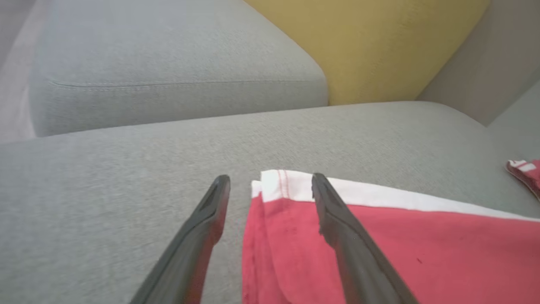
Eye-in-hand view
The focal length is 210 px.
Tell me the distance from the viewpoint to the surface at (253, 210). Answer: 6 inches
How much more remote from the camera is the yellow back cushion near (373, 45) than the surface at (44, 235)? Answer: 14 inches
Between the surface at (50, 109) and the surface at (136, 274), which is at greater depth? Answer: The surface at (50, 109)
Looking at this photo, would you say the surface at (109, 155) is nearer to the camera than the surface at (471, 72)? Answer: Yes
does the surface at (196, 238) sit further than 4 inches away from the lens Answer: No
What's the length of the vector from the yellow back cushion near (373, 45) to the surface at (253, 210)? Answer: 19 inches
